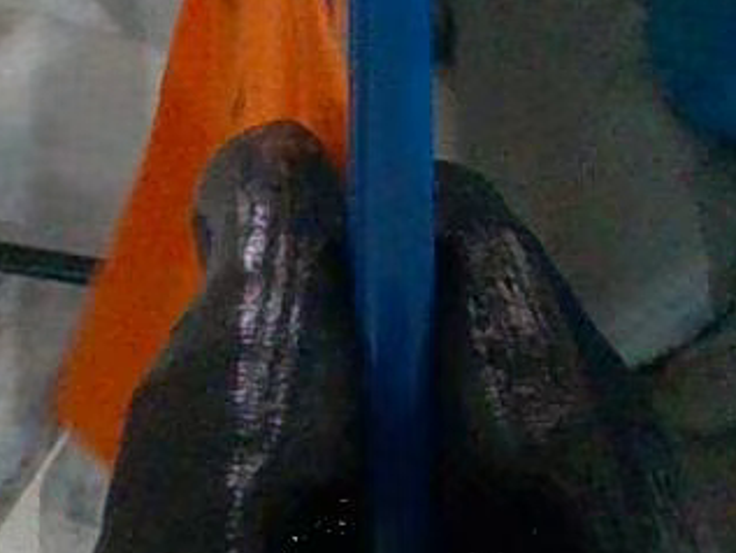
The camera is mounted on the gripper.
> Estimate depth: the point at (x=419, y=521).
2.6 inches.
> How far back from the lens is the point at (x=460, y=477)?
2.5 inches.
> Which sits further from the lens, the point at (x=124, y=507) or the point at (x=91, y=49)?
The point at (x=91, y=49).
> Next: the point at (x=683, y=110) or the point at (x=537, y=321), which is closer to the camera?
The point at (x=537, y=321).
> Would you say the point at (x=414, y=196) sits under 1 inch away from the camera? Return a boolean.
False
